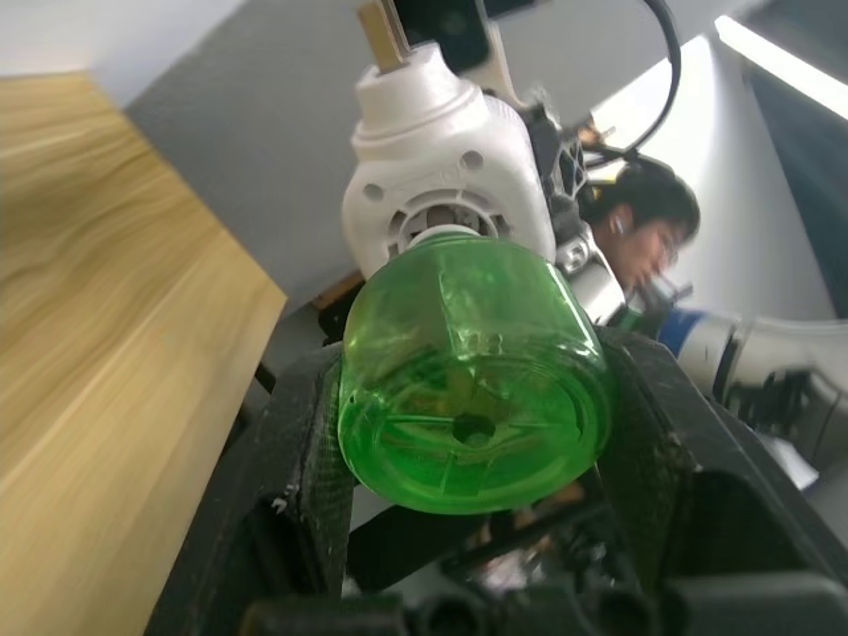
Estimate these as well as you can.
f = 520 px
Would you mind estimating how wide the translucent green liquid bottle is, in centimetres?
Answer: I'd say 4 centimetres.
